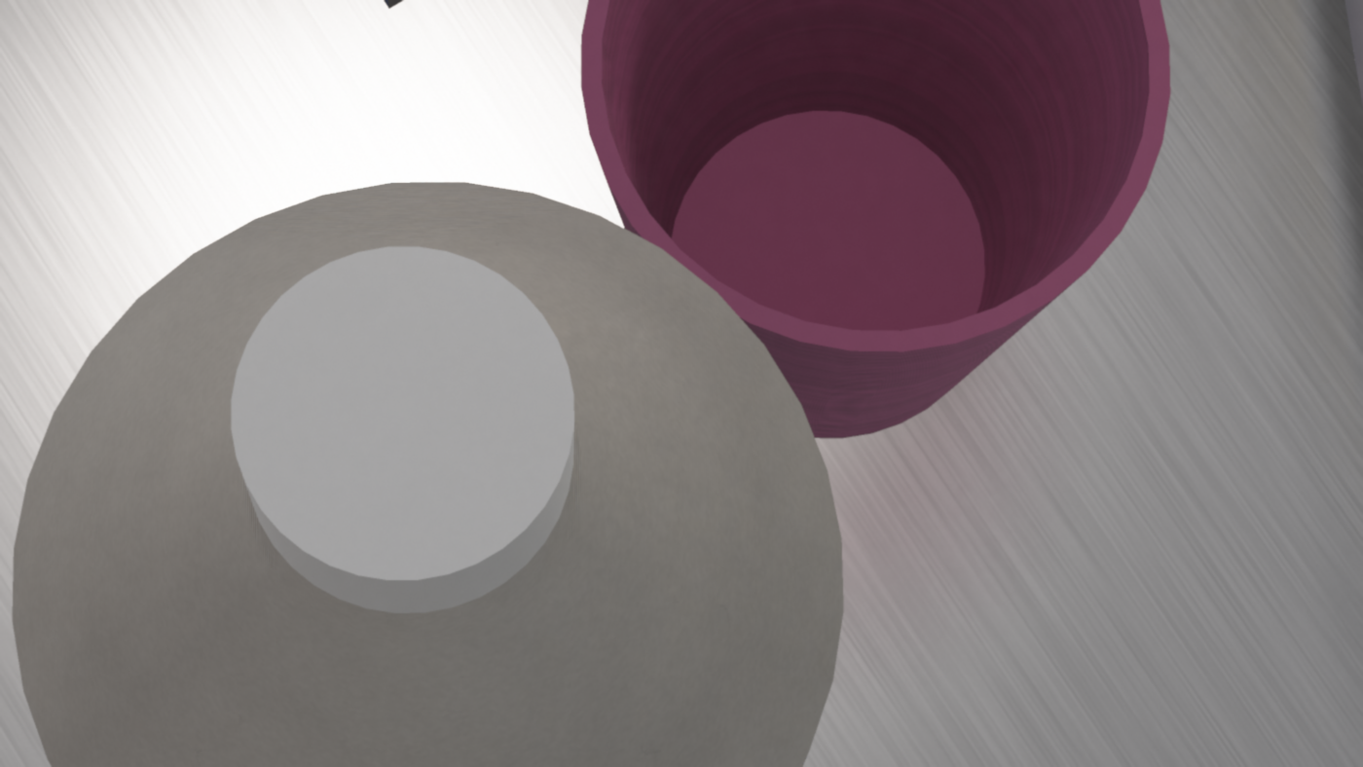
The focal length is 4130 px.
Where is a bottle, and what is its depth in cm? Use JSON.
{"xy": [428, 506], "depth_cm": 35.8}
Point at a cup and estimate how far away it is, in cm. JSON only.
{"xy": [877, 170], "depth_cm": 68.7}
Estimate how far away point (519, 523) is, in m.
0.358
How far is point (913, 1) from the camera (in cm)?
64.5
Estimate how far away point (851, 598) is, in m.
0.674
